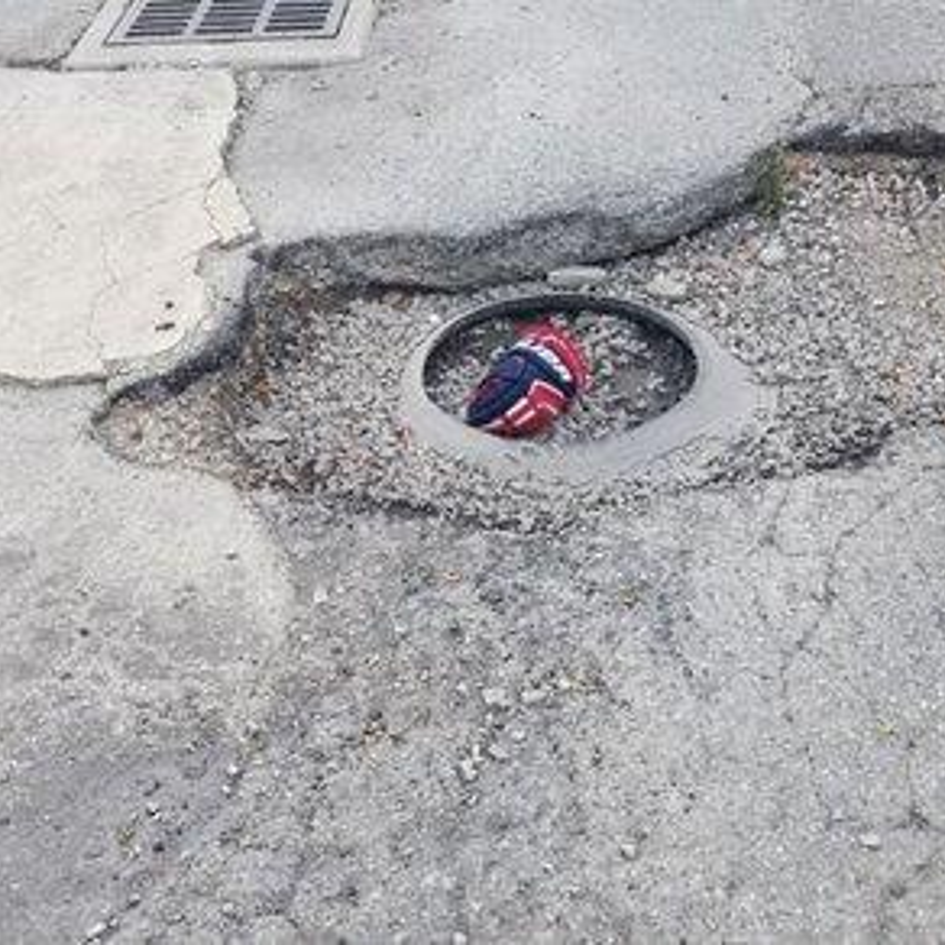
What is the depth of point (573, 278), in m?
3.81
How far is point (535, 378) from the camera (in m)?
3.38
